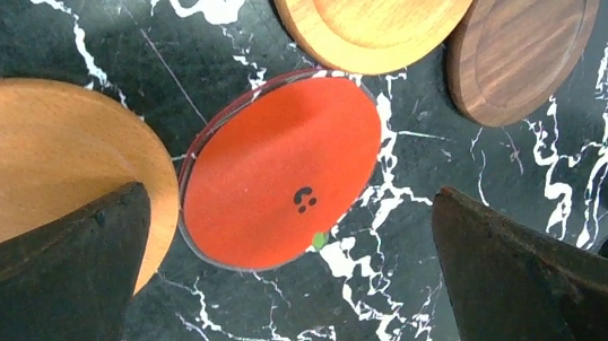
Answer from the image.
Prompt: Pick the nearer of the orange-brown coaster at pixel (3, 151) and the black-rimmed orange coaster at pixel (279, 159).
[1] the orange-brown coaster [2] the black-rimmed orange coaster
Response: [1]

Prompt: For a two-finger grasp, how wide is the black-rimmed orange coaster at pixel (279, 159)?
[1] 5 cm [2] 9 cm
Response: [2]

